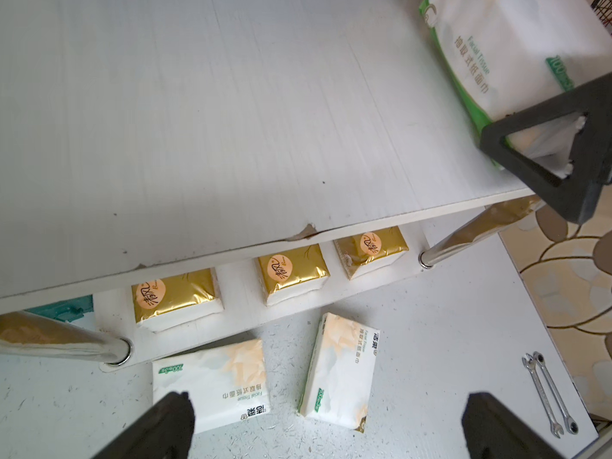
Query: How wide must the gripper open to fit around the white tissue pack near column 340, row 372?
Result: Roughly 92 millimeters.
